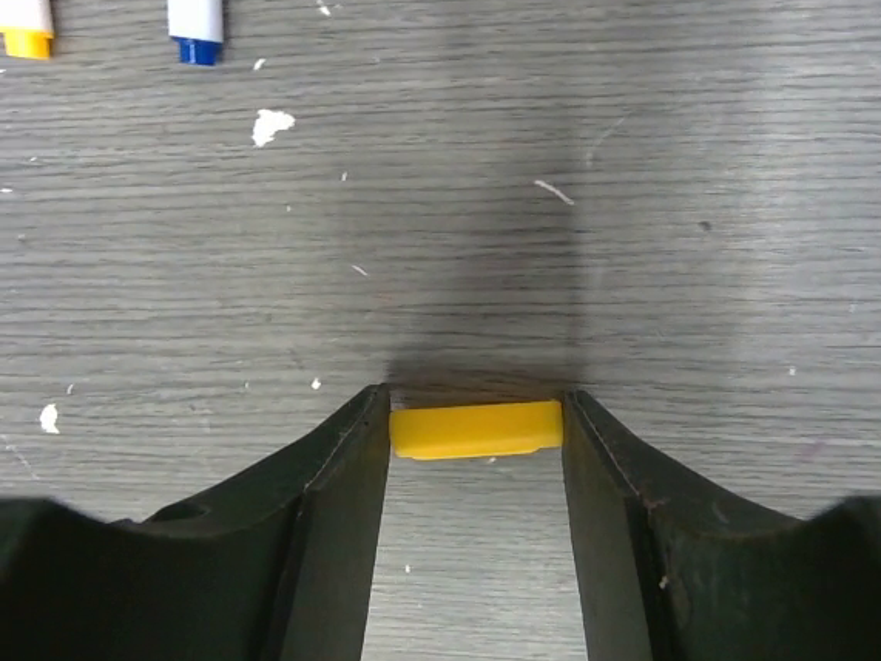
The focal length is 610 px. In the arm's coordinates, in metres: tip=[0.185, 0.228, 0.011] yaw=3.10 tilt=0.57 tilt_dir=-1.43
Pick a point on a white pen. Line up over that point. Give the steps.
White pen: at (193, 37)
Spot straight below the gripper: (476, 402)
Offset right in the picture ≈ -0.056 m
Offset up in the picture ≈ 0.082 m
Picture right, in the arm's axes = (cos(yaw), sin(yaw)) = (cos(3.10), sin(3.10)) = (-0.999, 0.042)
Picture up, in the arm's axes = (-sin(yaw), cos(yaw)) = (-0.042, -0.999)
Move = offset right · picture right + offset up · picture up = -0.056 · (-0.999, 0.042) + 0.082 · (-0.042, -0.999) = (0.052, -0.084) m
Goal = tip + move = (0.185, 0.228) + (0.052, -0.084) = (0.237, 0.144) m
Length of the move = √(0.052² + (-0.084)²) = 0.099 m
Already lined up (within 0.02 m)? 0.099 ≥ 0.02, so no
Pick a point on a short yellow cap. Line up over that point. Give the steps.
Short yellow cap: at (25, 44)
Spot straight below the gripper: (476, 402)
Offset right in the picture ≈ -0.094 m
Offset up in the picture ≈ 0.081 m
Picture right, in the arm's axes = (cos(yaw), sin(yaw)) = (cos(3.10), sin(3.10)) = (-0.999, 0.042)
Picture up, in the arm's axes = (-sin(yaw), cos(yaw)) = (-0.042, -0.999)
Move = offset right · picture right + offset up · picture up = -0.094 · (-0.999, 0.042) + 0.081 · (-0.042, -0.999) = (0.091, -0.085) m
Goal = tip + move = (0.185, 0.228) + (0.091, -0.085) = (0.276, 0.143) m
Length of the move = √(0.091² + (-0.085)²) = 0.125 m
Already lined up (within 0.02 m)? 0.125 ≥ 0.02, so no
